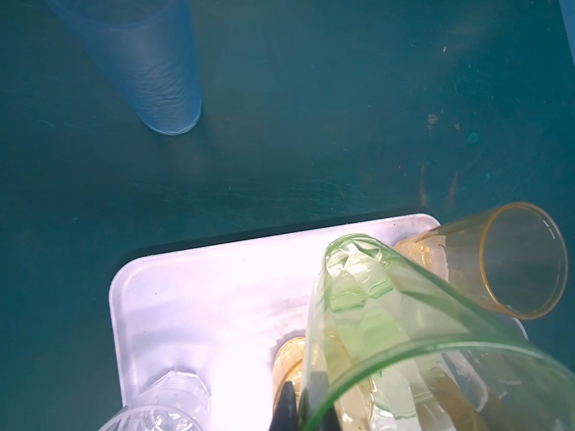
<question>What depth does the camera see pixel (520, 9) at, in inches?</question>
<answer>About 16.7 in</answer>
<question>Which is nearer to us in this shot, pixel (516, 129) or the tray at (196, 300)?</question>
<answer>The tray at (196, 300)</answer>
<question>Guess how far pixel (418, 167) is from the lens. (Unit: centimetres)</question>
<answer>About 34.5 cm</answer>
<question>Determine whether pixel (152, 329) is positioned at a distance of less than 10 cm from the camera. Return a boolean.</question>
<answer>False</answer>
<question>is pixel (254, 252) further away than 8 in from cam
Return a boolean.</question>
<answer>True</answer>
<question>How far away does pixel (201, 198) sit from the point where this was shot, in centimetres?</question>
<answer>About 28.9 cm</answer>
